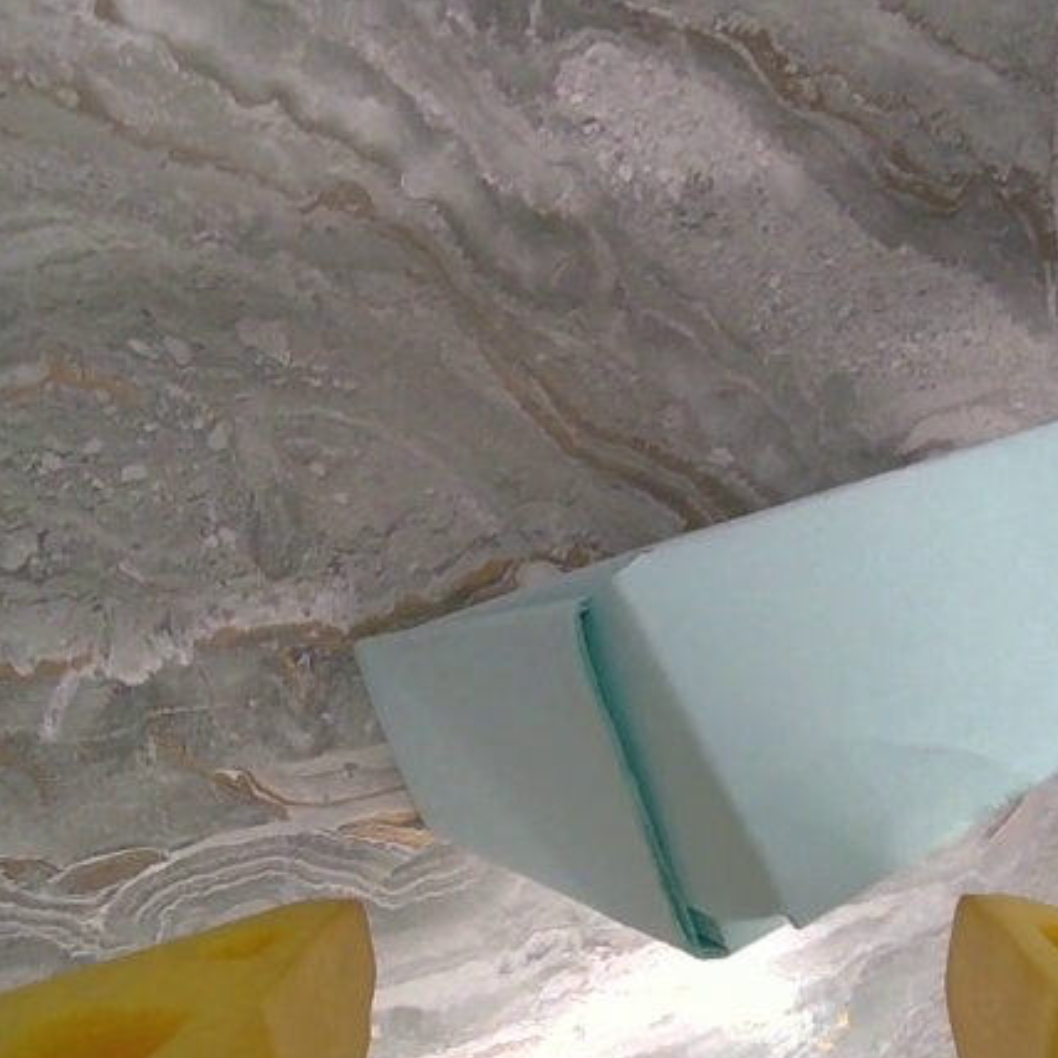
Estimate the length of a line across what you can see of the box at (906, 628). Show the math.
Actual span ~ 3.9 cm
Edge pixels: (859, 484), (971, 823)
Span in pixels = sqrt((971 - 859)**2 + (823 - 484)**2) = 357 px
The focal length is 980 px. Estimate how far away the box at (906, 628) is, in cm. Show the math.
Depth = focal length * actual span / span in pixels = 980 * 3.9 / 357 = 10.7 cm
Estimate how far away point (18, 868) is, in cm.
15.9
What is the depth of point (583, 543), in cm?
21.3
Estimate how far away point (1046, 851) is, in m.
0.276
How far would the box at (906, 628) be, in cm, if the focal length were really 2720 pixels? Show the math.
Depth = focal length * actual span / span in pixels = 2720 * 3.9 / 357 = 29.7 cm
